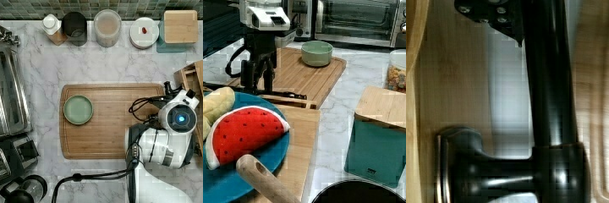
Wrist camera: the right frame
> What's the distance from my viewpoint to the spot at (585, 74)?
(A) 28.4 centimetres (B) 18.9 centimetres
(B) 18.9 centimetres
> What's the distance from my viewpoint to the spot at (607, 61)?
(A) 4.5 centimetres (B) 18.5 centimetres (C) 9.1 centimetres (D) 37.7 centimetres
(B) 18.5 centimetres
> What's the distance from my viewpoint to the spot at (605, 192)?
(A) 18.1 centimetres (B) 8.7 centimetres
(A) 18.1 centimetres
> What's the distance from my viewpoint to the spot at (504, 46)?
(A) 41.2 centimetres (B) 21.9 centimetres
(B) 21.9 centimetres
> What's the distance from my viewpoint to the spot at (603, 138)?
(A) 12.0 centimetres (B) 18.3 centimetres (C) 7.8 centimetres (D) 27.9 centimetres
(B) 18.3 centimetres
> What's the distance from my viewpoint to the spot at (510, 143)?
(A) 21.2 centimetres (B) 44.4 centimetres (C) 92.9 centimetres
(A) 21.2 centimetres
